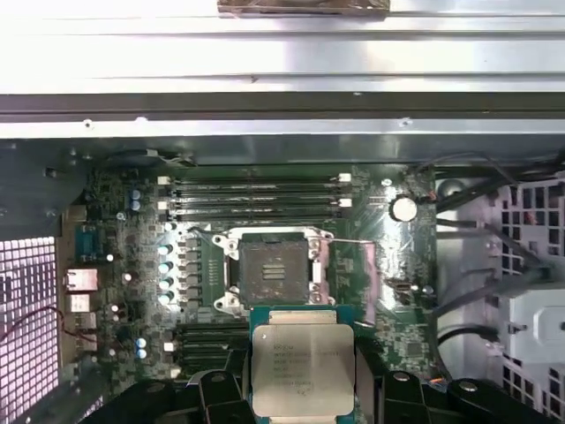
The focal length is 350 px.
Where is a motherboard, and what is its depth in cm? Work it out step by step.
Location: (185, 247)
Edge pixels: (67, 283), (435, 269)
Size in pixels = √((435 - 67)² + (283 - 269)²) = 368 px
Actual size ≈ 30.5 cm
Depth = focal length · actual size / size in pixels = 350 · 30.5 / 368 = 29.0 cm
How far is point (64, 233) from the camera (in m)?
0.270
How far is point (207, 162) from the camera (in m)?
0.299
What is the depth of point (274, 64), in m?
0.148
